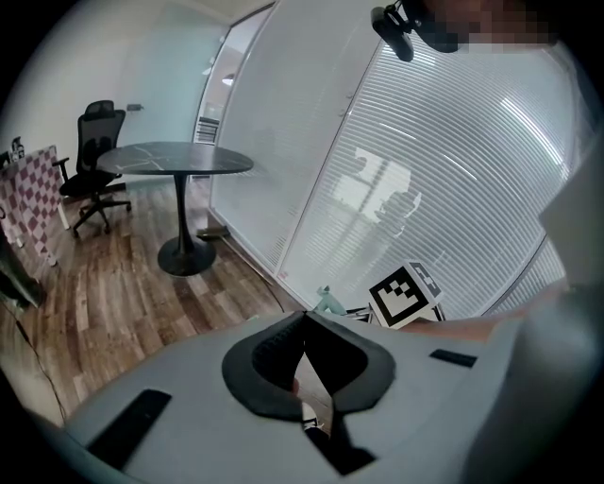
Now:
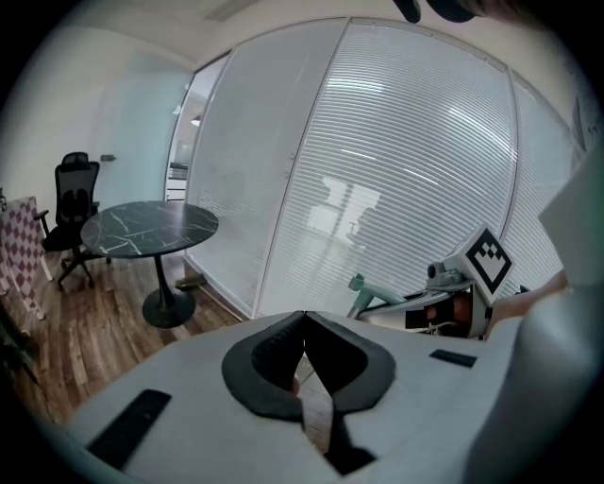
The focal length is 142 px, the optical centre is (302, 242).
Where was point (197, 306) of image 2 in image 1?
[217, 257]
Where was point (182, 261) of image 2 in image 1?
[206, 212]
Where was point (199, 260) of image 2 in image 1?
[223, 213]
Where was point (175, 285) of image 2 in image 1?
[196, 234]
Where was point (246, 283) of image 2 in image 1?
[274, 236]
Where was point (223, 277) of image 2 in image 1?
[248, 229]
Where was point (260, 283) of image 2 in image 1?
[290, 235]
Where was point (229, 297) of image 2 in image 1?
[252, 251]
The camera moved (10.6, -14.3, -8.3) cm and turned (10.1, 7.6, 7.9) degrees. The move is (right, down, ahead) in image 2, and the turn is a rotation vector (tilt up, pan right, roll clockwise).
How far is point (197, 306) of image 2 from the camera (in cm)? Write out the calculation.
Match in image 1: (217, 257)
Lens distortion: too large to triangulate
Depth by eye ≈ 93.8 cm
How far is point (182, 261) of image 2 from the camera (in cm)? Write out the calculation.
Match in image 1: (206, 212)
Lens distortion: too large to triangulate
Depth by eye ≈ 130.4 cm
